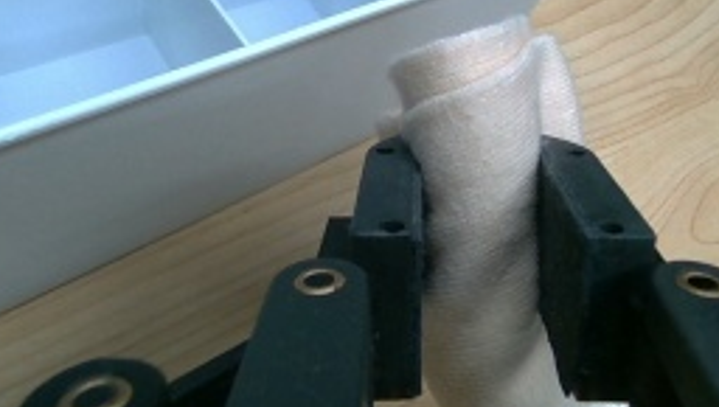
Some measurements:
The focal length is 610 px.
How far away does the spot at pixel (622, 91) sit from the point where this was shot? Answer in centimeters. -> 25.5 cm
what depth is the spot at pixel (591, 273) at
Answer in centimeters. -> 7.2 cm
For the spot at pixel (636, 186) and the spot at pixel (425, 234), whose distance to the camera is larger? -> the spot at pixel (636, 186)
